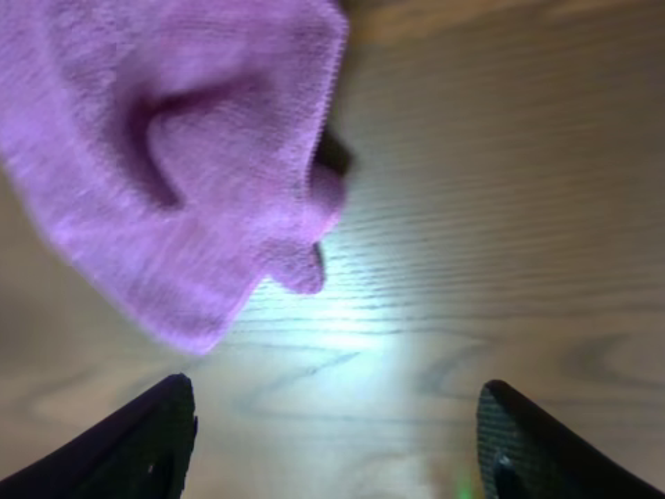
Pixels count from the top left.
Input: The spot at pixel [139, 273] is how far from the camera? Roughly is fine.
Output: Around 284 millimeters
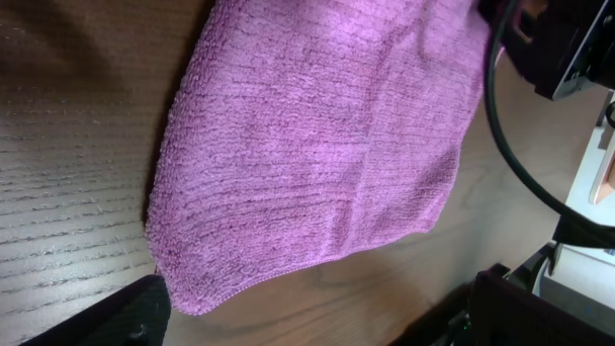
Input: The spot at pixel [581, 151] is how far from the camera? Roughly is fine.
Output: Around 728 millimeters
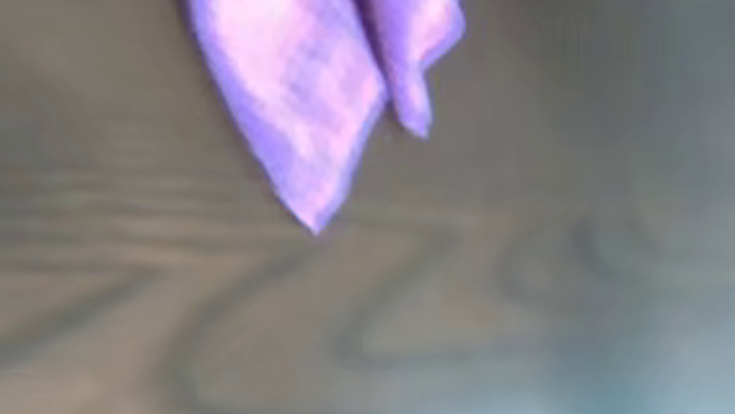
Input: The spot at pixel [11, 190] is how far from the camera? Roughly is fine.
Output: Around 271 millimeters
